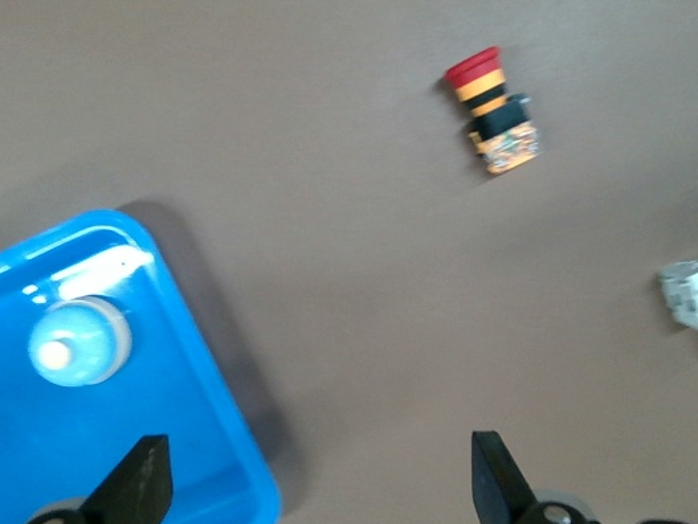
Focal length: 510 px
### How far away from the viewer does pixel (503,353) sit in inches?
~15.0 inches

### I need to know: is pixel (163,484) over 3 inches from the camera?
yep

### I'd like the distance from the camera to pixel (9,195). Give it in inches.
~14.7 inches

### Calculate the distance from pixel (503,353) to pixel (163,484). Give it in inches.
~11.3 inches

